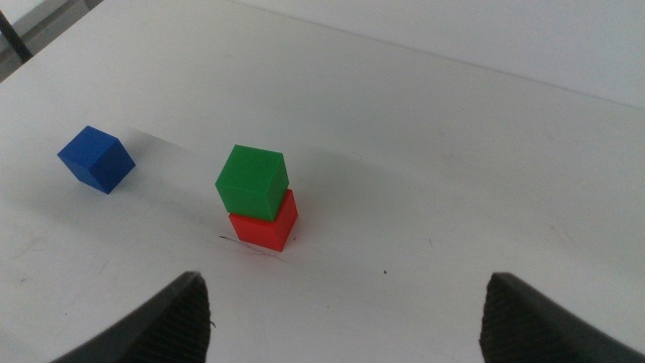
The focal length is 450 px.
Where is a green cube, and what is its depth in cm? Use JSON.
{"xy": [252, 183], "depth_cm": 41.0}
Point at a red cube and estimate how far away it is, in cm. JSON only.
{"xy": [265, 233], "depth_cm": 45.7}
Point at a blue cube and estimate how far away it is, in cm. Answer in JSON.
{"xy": [95, 156], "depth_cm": 50.6}
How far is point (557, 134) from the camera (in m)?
0.546
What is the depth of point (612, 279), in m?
0.436
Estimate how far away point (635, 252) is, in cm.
45.0
